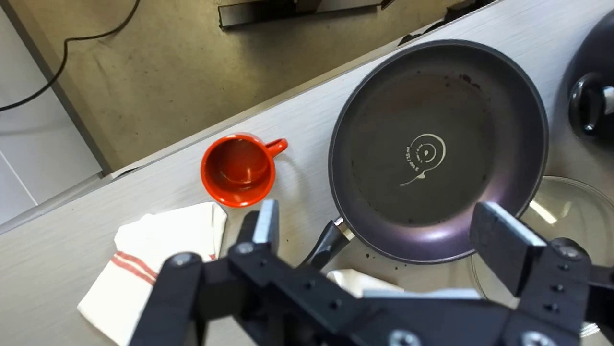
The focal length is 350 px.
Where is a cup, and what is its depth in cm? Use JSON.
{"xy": [238, 169], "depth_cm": 52.3}
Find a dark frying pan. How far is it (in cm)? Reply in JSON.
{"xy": [431, 144], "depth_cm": 54.4}
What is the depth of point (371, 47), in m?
1.449
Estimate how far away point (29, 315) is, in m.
0.553
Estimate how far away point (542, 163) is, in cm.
49.3
